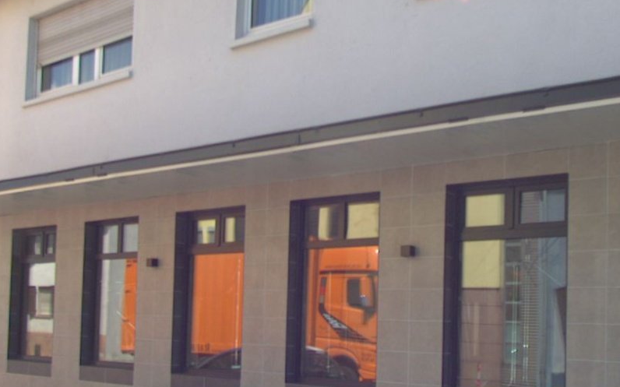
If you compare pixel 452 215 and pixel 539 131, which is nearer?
pixel 539 131

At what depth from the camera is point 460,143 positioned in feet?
23.7

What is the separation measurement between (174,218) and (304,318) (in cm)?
227

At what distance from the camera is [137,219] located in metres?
10.4

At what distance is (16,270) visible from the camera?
11953 millimetres

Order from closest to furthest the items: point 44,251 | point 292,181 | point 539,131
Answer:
point 539,131 < point 292,181 < point 44,251

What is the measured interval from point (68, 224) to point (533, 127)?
6887 millimetres

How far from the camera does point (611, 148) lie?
21.8ft

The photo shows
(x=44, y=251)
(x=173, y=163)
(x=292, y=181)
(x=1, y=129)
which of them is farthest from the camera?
(x=1, y=129)

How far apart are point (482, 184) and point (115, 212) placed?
5.19 m

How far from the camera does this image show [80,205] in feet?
35.7

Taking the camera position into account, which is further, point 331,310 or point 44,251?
point 44,251

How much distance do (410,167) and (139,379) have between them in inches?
178

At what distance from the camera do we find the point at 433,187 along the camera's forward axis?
7600 mm

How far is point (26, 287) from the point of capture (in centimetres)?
1208

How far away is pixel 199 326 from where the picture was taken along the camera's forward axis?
32.9 ft

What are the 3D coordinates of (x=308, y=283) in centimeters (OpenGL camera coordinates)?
(-2, -99, -869)

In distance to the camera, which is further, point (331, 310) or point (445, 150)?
point (331, 310)

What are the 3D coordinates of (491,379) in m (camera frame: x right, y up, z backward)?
(1.75, -1.75, -7.41)

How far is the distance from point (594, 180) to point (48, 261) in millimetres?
8056

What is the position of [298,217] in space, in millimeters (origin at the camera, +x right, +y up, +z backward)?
(-127, -272, -8694)

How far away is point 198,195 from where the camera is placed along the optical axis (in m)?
9.55

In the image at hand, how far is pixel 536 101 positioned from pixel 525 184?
1.59 m
